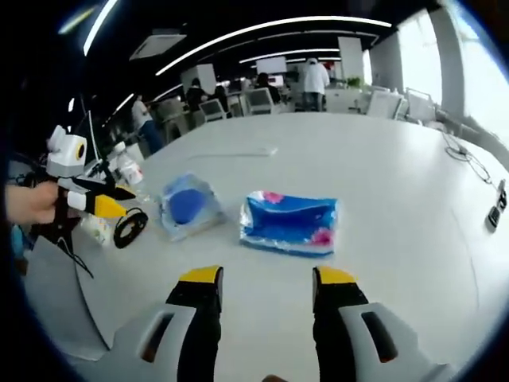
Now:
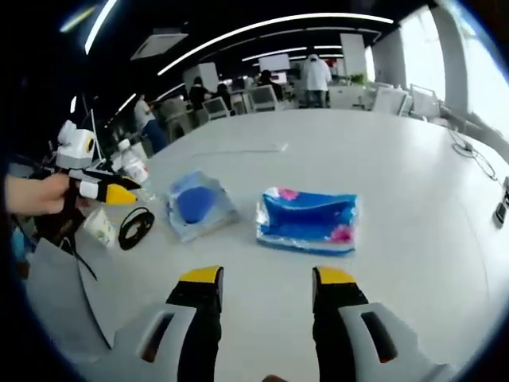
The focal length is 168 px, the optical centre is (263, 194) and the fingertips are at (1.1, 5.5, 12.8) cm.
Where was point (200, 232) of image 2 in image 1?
[190, 232]
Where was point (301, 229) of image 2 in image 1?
[283, 231]
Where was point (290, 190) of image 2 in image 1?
[275, 194]
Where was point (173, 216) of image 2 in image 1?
[165, 217]
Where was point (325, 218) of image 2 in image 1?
[306, 221]
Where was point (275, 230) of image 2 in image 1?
[258, 231]
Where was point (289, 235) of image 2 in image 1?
[270, 237]
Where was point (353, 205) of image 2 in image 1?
[333, 209]
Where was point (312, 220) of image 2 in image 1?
[294, 222]
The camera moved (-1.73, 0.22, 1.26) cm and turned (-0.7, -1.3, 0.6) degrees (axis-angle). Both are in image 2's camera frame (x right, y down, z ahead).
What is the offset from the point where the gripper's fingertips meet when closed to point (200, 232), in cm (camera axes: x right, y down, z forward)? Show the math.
In image 1: (190, 232)
Lens distortion: small
Corrected for the turn = (190, 232) rotated by (0.7, 1.3, -0.6) degrees = (195, 230)
Disparity in x = 195 - 200 = -5 px, too small to triangulate
Depth by eye: about 25.1 cm
Right of the camera: about -10.1 cm
Down from the camera: about 6.1 cm
Offset = (right, down, depth) - fingertips = (-10.1, 6.1, 25.1) - (1.1, 5.5, 12.8) = (-11.2, 0.6, 12.3) cm
Is that point where the fingertips would close? no
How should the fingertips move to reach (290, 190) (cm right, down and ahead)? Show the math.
In image 1: (275, 194)
Lens distortion: too large to triangulate
Depth by eye: about 28.4 cm
Right of the camera = (x - centre x) * depth / focal length = (290 - 263) * 28.4 / 168 = 4.6 cm
Down from the camera = (y - centre y) * depth / focal length = (190 - 194) * 28.4 / 168 = -0.7 cm
Offset = (right, down, depth) - fingertips = (4.6, -0.7, 28.4) - (1.1, 5.5, 12.8) = (3.5, -6.2, 15.6) cm
Is that point where the fingertips would close? no
